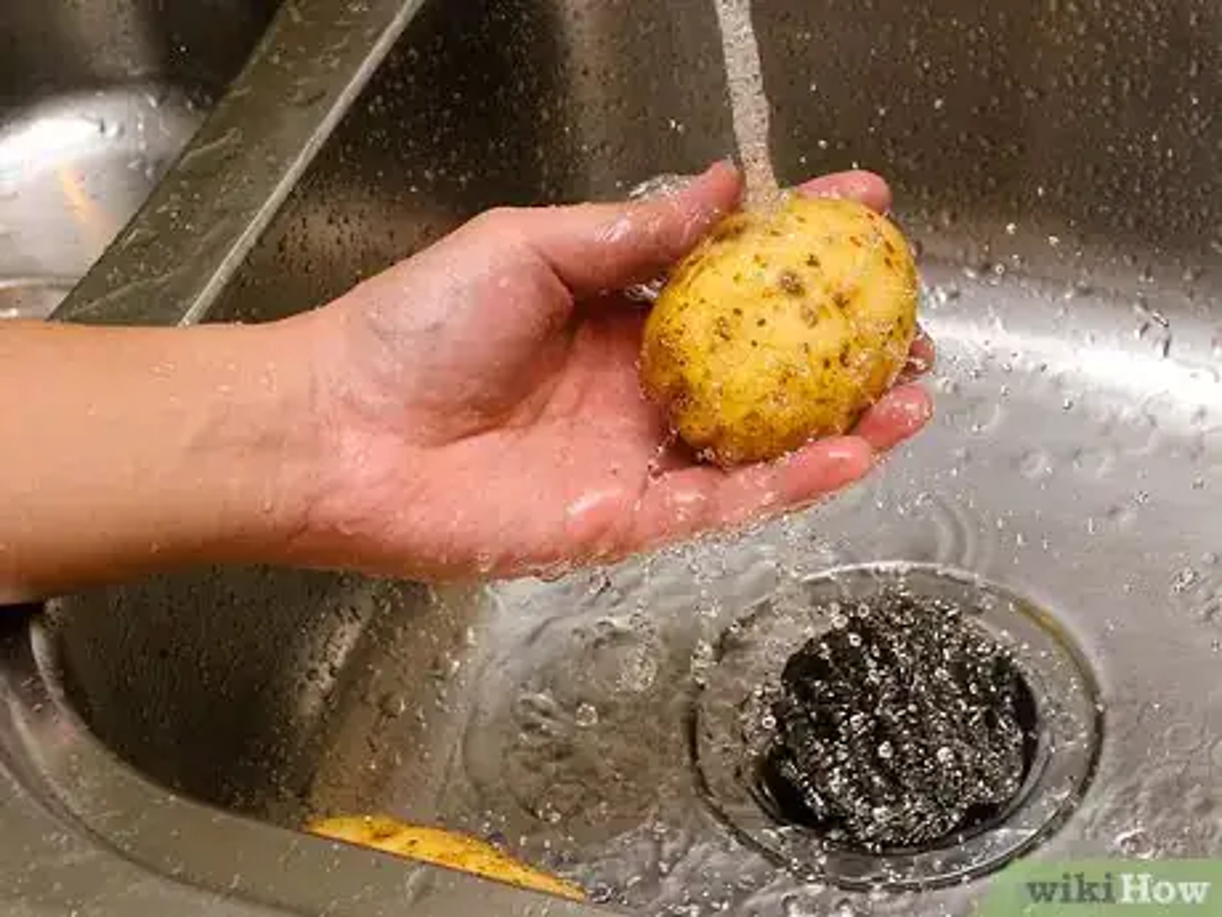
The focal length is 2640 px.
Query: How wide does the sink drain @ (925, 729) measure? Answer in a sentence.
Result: To grasp the sink drain @ (925, 729), the gripper must open about 112 mm.
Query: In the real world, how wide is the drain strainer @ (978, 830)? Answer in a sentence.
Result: The width across the drain strainer @ (978, 830) works out to 112 mm.
